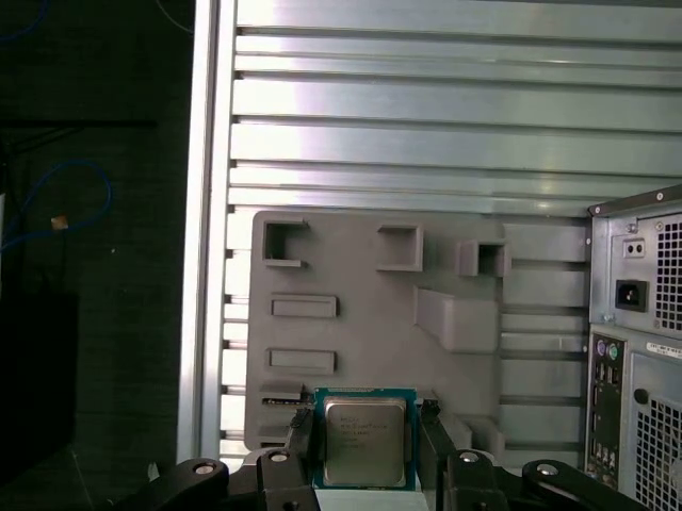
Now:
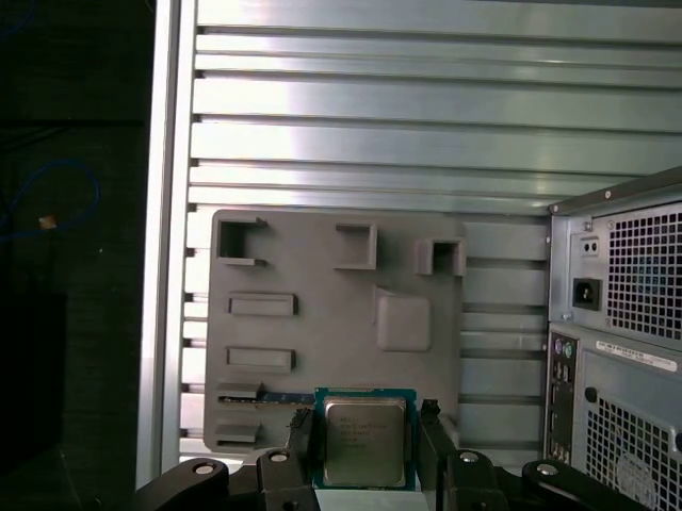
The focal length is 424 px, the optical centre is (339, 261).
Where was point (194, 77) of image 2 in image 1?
[233, 78]
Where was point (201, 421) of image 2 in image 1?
[242, 422]
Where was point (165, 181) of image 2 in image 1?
[205, 182]
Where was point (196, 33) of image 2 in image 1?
[236, 34]
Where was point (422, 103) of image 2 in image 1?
[462, 105]
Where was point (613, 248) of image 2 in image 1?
[662, 250]
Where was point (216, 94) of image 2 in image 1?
[256, 95]
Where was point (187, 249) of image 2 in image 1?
[226, 250]
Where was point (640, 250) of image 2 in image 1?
out of view
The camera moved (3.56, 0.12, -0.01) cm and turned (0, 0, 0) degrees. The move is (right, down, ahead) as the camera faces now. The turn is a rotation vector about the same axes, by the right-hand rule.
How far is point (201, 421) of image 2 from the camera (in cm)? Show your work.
In image 1: (242, 422)
Lens distortion: small
Corrected for the turn = (242, 422) rotated by (0, 0, 0) degrees = (242, 422)
Parallax in x = 242 - 201 = 41 px
Pixels from centre = 242 - 339 = -97 px
Depth = (focal length × move right - pixels from centre × move ahead) / parallax = (424 × 3.56 - (-97) × (-0.01)) / 41 = (1509.44 - 0.97) / 41 = 1508.47 / 41 = 36.8 cm
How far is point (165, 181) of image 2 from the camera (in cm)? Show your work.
In image 1: (205, 182)
Lens distortion: small
Corrected for the turn = (205, 182) rotated by (0, 0, 0) degrees = (205, 182)
Parallax in x = 205 - 165 = 40 px
Pixels from centre = 205 - 339 = -134 px
Depth = (focal length × move right - pixels from centre × move ahead) / parallax = (424 × 3.56 - (-134) × (-0.01)) / 40 = (1509.44 - 1.34) / 40 = 1508.1 / 40 = 37.7 cm
